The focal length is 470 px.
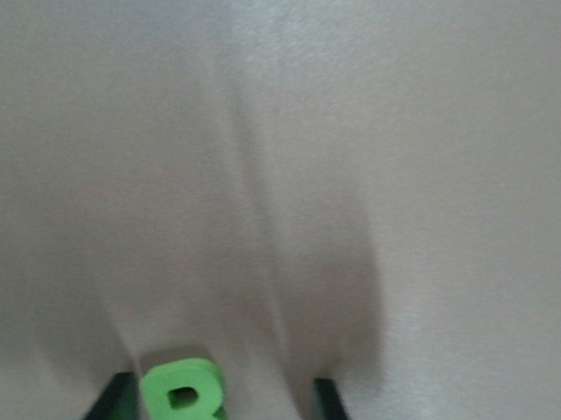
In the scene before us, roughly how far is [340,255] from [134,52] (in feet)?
0.291

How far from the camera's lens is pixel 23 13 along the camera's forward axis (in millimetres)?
141

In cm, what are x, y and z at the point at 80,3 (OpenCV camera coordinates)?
(-6.1, -6.3, 14.1)

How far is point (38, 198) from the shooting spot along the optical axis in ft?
0.473

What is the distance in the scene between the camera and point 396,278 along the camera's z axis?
0.485 ft

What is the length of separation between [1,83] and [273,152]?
0.286 ft

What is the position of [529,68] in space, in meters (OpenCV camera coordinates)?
(0.073, -0.042, 0.144)

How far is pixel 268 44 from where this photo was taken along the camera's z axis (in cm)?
14.2

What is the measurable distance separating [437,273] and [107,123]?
0.112 meters

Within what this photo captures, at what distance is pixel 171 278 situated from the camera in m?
0.147

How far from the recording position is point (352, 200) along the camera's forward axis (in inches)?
5.74

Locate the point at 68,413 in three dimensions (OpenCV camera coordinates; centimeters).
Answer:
(-7.1, 6.8, 14.9)

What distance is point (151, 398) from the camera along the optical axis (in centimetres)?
14.1

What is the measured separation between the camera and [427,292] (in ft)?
0.486

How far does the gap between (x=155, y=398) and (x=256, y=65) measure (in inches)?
4.22

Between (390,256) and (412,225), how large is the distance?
0.46 inches

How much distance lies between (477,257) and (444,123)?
0.042 meters

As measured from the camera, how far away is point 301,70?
0.143 meters
